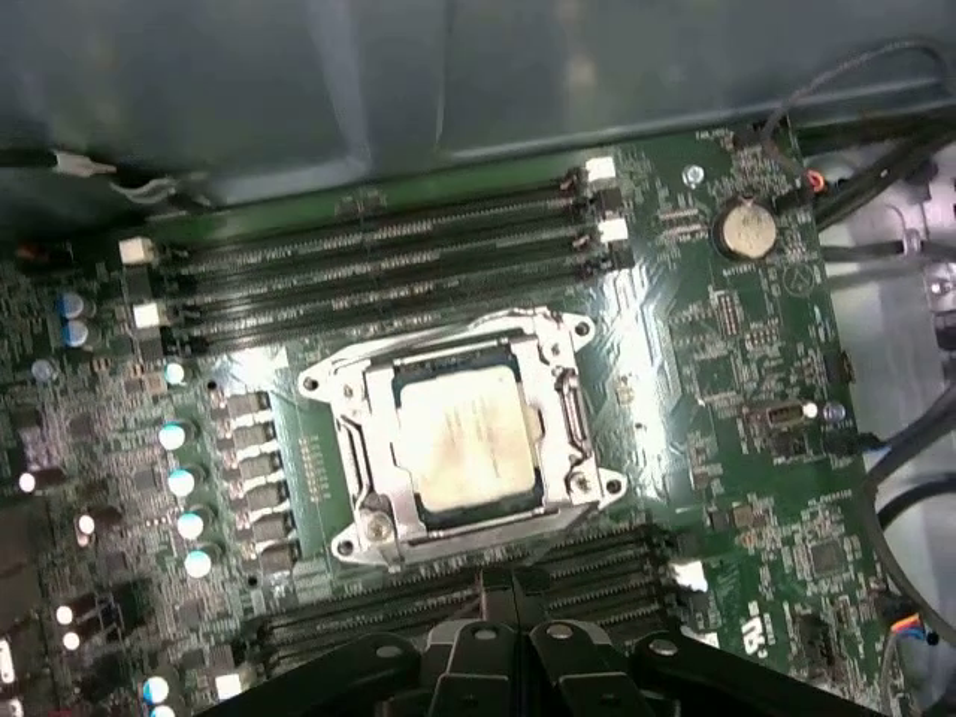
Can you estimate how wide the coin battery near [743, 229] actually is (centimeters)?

around 2.3 cm

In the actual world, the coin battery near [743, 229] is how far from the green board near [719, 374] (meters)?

around 0.052 m

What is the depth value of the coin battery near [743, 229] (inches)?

around 8.2 in

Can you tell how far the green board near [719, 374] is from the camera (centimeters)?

around 21.3 cm

